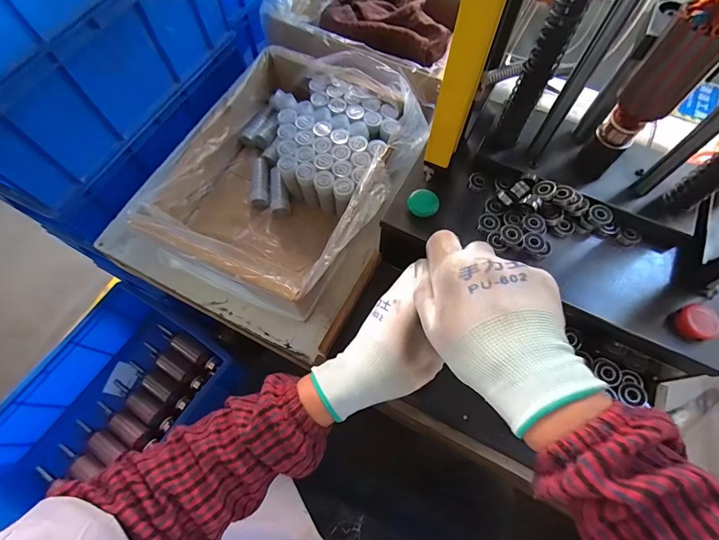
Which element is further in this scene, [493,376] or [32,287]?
[32,287]

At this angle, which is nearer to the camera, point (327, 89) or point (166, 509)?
point (166, 509)

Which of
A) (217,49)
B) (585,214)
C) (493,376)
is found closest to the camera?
(493,376)

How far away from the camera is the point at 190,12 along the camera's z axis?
604 mm

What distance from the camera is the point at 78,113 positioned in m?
0.51

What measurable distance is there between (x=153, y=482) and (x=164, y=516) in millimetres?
26

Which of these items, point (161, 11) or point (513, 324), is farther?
point (161, 11)

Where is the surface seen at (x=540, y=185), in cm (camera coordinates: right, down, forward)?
(21.8, -10.2, 43.9)

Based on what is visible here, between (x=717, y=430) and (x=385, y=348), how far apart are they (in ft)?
1.54

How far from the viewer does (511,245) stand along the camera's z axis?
1.381ft

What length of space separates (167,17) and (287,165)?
317mm

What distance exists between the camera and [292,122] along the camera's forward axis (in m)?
0.55

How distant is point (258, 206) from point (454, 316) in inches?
16.02

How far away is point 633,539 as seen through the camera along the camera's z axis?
19.0 centimetres

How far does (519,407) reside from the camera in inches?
9.12

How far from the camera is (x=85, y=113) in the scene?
520 mm

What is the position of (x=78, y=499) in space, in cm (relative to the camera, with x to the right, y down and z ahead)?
(-21.2, 17.3, 27.5)

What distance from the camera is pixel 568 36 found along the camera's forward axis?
0.34 meters

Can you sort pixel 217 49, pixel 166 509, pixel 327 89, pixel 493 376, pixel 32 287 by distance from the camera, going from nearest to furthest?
pixel 493 376, pixel 166 509, pixel 327 89, pixel 217 49, pixel 32 287

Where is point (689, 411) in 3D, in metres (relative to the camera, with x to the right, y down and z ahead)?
(0.418, 0.179, 0.461)

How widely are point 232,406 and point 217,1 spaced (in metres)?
0.69

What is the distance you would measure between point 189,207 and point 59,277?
3.553 feet

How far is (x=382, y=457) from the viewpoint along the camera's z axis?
56.0 centimetres
